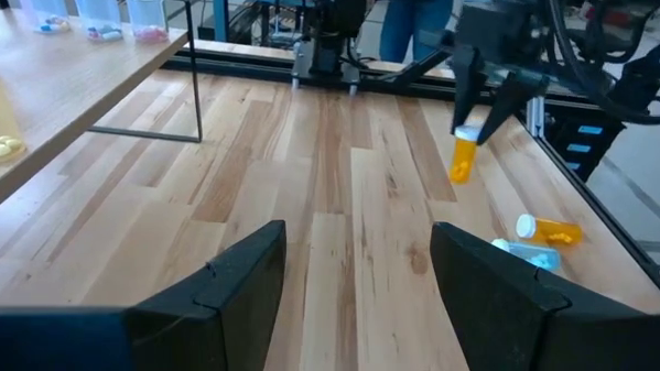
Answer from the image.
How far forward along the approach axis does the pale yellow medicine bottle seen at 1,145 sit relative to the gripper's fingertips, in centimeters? 8.9 cm
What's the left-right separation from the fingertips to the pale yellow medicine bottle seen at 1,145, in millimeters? left 191 mm
